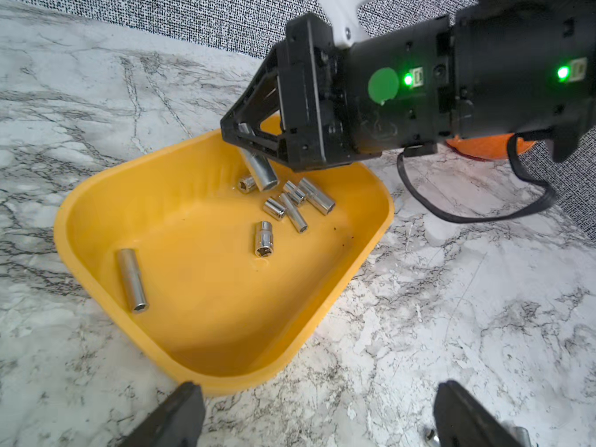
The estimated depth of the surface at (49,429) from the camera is 16 centimeters.
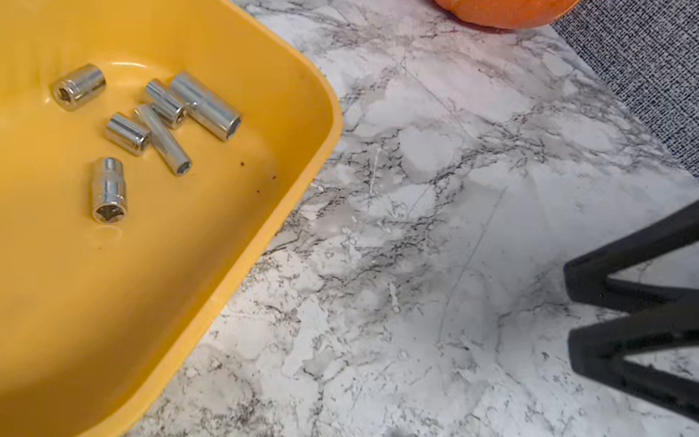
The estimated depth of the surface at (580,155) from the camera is 49 centimeters.
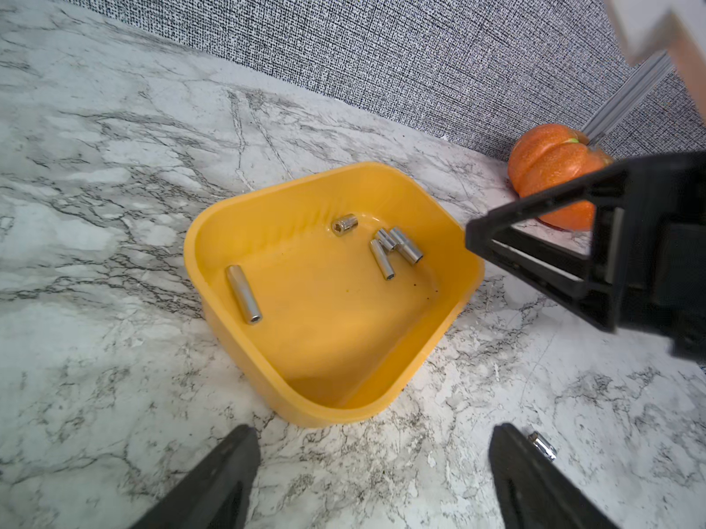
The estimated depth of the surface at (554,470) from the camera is 7 centimeters.
